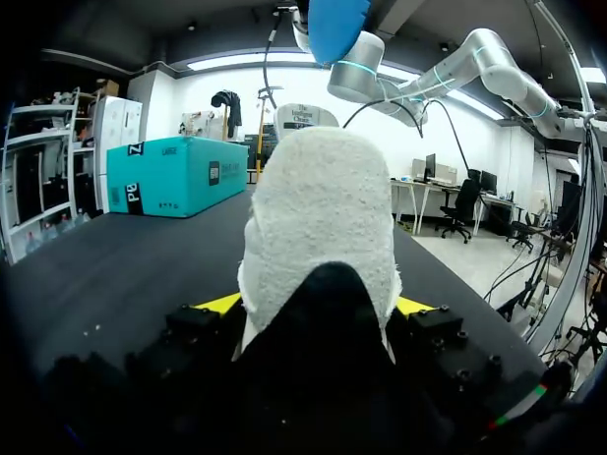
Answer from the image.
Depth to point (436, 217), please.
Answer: Roughly 314 centimeters.
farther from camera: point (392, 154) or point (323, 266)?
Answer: Point (392, 154).
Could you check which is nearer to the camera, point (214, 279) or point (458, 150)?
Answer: Point (214, 279).
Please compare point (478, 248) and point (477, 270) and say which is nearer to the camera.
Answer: Point (477, 270).
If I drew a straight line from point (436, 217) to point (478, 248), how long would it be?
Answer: Roughly 107 centimeters.
